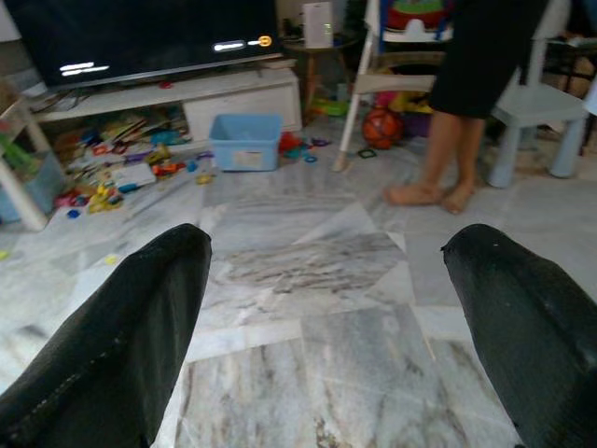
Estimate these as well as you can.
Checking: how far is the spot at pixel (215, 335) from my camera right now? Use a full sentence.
Along the camera's viewing axis, the spot at pixel (215, 335) is 106.0 cm out.
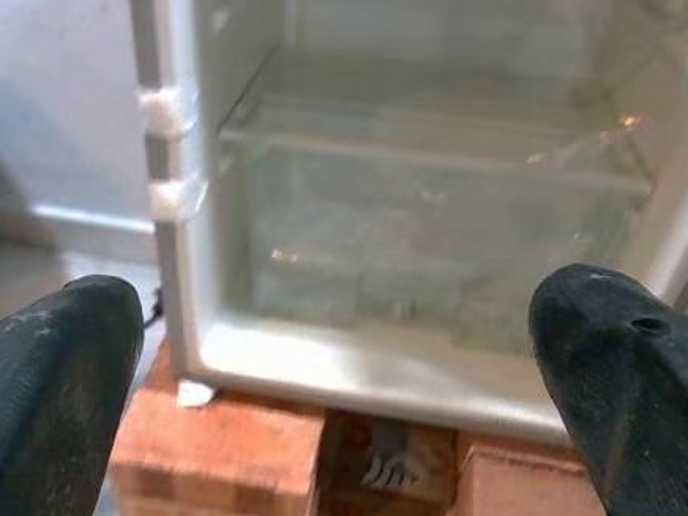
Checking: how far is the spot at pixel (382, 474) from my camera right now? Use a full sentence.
Along the camera's viewing axis, the spot at pixel (382, 474) is 84.3 cm out.
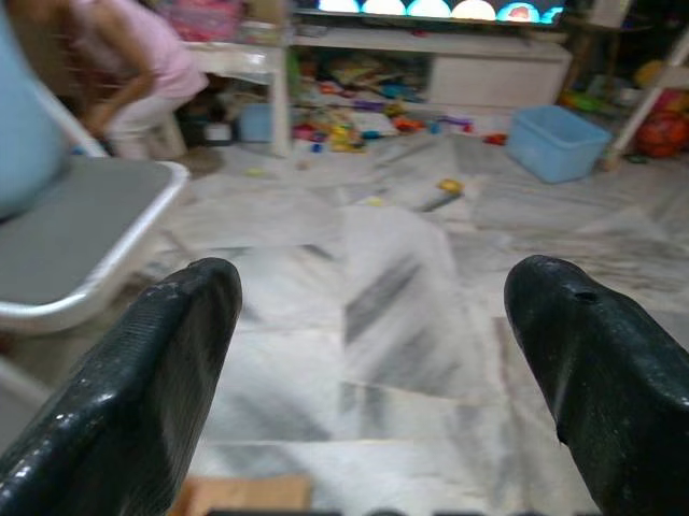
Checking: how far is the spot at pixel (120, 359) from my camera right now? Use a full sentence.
Along the camera's viewing axis, the spot at pixel (120, 359) is 6.0 cm out.
